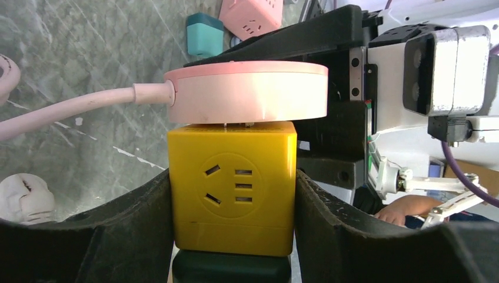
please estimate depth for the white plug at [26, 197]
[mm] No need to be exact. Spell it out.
One hundred sixty-six millimetres

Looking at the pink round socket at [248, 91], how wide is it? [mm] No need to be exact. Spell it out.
Twenty-eight millimetres

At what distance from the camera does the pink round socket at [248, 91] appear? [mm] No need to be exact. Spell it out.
One hundred sixteen millimetres

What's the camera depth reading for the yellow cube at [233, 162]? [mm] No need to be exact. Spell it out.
One hundred fifteen millimetres

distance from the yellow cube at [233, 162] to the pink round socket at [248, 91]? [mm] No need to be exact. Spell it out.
Thirty-three millimetres

